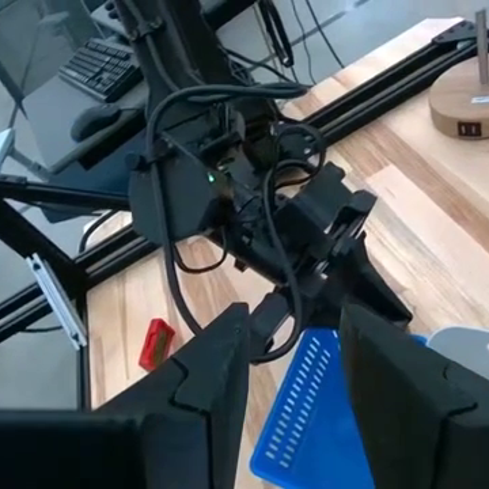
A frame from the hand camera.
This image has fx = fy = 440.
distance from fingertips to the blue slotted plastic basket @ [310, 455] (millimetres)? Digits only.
346

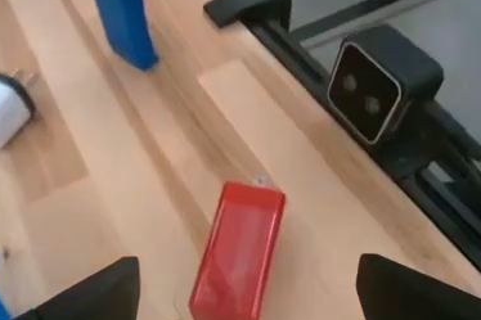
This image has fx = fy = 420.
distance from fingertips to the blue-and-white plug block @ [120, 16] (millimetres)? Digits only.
203

